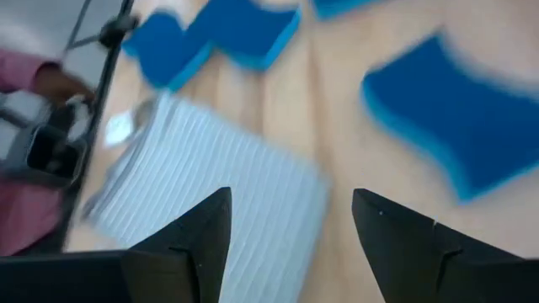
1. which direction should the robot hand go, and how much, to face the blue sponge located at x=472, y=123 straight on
111 mm right; 16 mm up
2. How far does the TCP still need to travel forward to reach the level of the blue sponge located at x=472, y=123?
62 mm
